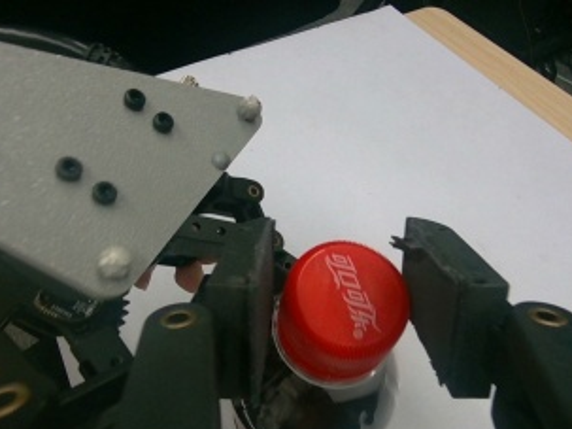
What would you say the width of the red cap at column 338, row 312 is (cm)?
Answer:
3.2 cm.
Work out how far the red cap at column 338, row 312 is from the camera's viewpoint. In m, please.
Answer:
0.104 m.
